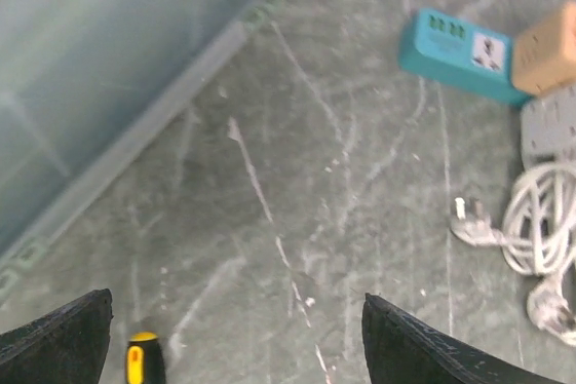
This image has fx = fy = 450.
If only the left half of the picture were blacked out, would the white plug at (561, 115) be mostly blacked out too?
no
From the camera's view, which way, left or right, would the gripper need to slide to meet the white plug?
right
